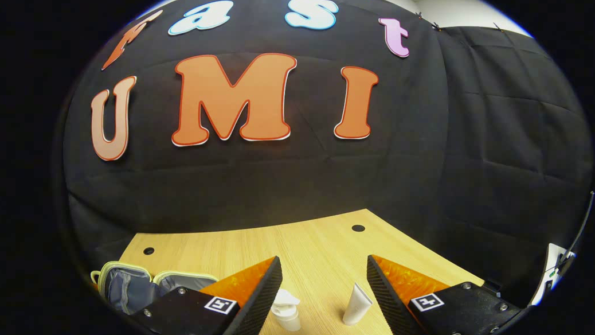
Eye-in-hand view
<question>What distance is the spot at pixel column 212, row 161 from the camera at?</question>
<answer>0.539 metres</answer>
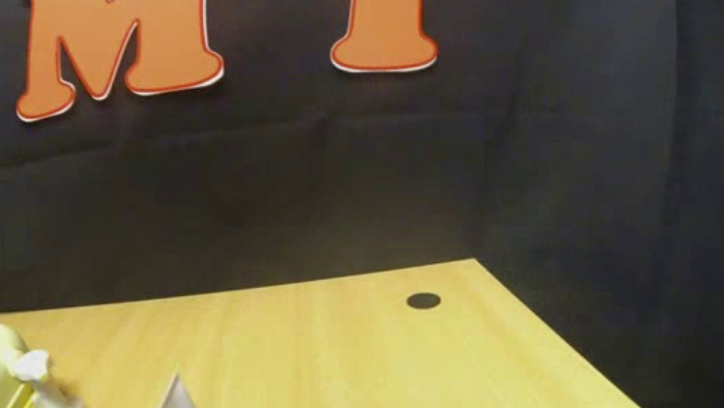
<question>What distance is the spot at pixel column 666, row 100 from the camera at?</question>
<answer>0.644 metres</answer>
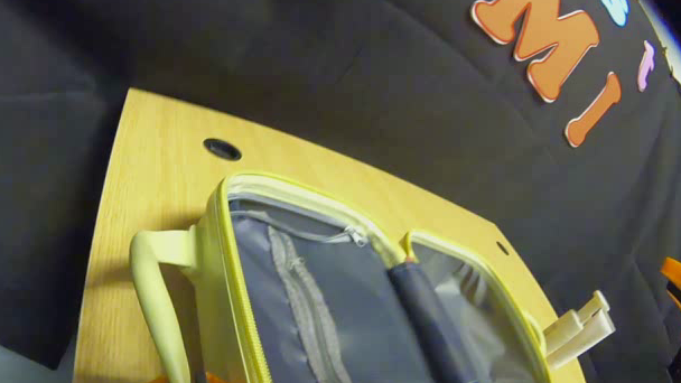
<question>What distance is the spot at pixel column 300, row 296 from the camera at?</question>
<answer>0.257 metres</answer>
